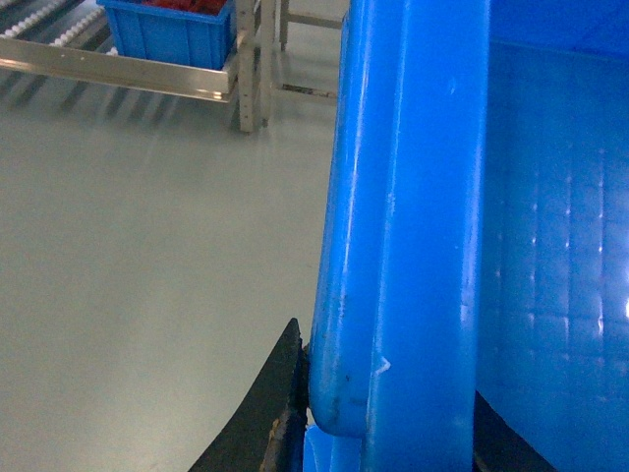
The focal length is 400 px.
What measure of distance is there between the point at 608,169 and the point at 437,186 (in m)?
0.239

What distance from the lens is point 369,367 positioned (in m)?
0.067

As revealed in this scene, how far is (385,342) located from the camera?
6.2cm

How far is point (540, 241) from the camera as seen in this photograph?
0.233 meters

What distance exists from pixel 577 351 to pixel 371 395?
0.214 m

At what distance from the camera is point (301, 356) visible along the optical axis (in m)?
0.086

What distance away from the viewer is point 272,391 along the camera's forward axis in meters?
0.072

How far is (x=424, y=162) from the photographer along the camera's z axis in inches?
2.54

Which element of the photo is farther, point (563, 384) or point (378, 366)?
point (563, 384)

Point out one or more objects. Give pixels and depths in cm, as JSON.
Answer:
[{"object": "blue box", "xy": [172, 33], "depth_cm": 111.6}]

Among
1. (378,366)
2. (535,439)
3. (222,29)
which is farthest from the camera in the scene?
(222,29)

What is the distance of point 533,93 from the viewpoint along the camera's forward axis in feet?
0.812

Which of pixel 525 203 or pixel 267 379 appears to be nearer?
pixel 267 379

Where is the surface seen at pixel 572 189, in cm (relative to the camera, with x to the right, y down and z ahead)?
(15.0, -3.4, 23.9)

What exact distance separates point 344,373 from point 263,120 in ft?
5.146

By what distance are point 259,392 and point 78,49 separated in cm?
140.5

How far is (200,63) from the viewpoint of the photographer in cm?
117.3

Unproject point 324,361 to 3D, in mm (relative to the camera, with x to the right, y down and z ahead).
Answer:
(0, 21, 71)
